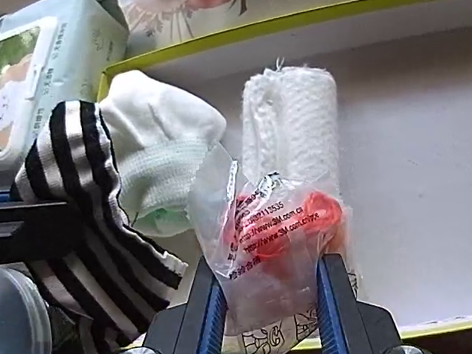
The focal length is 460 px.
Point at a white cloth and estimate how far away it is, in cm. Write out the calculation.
Pixel: (289, 105)
Opposite edges: (243, 132), (337, 132)
Apparent size = 337 - 243 = 94 px
Physical size ~ 4.4 cm
Distance from the camera = focal length * physical size / apparent size = 460 * 4.4 / 94 = 21.5 cm
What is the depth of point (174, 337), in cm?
8.8
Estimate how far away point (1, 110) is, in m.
0.22
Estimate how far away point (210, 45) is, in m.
0.24
